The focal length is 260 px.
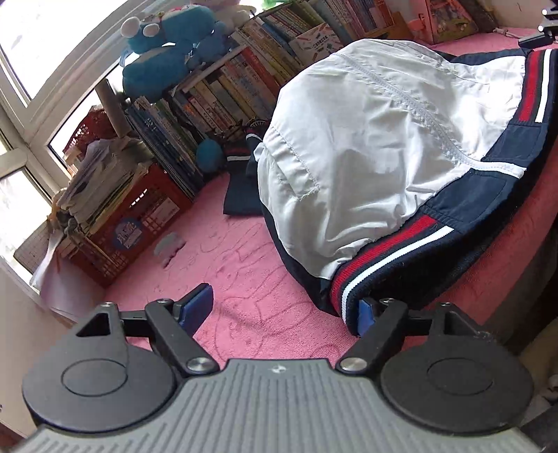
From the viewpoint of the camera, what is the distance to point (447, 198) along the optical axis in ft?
0.45

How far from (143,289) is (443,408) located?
0.46 metres

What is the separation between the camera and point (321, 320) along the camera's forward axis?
0.16m

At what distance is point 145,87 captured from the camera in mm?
499

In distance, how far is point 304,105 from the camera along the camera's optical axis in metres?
0.18

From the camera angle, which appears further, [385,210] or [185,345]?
[385,210]

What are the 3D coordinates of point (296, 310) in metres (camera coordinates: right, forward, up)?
(0.012, 0.174, -0.059)

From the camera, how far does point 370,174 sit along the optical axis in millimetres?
155

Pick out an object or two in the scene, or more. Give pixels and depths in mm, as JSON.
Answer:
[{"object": "white jacket", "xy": [366, 146], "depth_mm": 160}, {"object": "dark folded garment", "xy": [244, 195], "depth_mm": 358}, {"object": "pink cover", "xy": [244, 279], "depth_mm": 238}, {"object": "red crate", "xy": [133, 223], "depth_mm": 575}]

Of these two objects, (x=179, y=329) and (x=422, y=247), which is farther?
(x=422, y=247)

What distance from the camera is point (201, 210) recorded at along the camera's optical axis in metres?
0.51

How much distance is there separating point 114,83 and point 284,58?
45.1 centimetres

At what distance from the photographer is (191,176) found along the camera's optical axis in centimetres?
59.6

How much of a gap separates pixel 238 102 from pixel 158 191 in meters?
0.30

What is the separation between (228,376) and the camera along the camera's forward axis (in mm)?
55

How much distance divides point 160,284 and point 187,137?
367 mm

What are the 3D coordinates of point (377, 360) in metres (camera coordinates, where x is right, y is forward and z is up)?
(0.027, 0.061, -0.037)

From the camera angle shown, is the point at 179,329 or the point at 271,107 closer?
the point at 179,329
